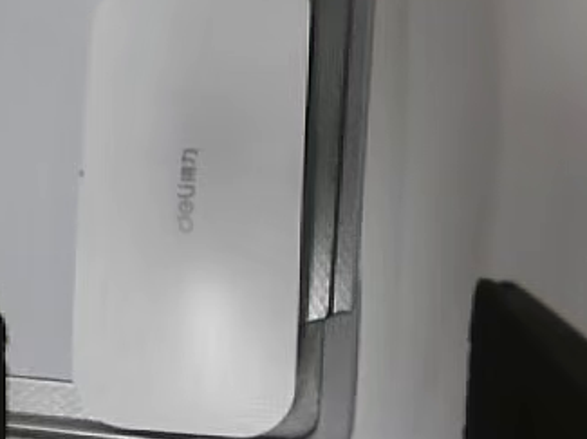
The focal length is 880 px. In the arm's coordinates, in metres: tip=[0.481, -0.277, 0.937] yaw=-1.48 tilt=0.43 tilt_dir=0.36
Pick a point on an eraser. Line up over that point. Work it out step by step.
Eraser: at (190, 194)
Where the gripper would land: (276, 248)
Offset right in the image: about -0.024 m
Offset up in the image: about 0.015 m
Image right, in the arm's axes = (cos(yaw), sin(yaw)) = (cos(-1.48), sin(-1.48)) = (0.091, -0.996)
Image up, in the arm's axes = (-sin(yaw), cos(yaw)) = (0.996, 0.091)
Move = offset right * image right + offset up * image up = -0.024 * (0.091, -0.996) + 0.015 * (0.996, 0.091) = (0.013, 0.025) m
Goal = tip + move = (0.481, -0.277) + (0.013, 0.025) = (0.494, -0.252) m
Distance to move = sqrt(0.013^2 + 0.025^2) = 0.028 m
Lined up already (within 0.02 m)? 0.028 >= 0.02, so no
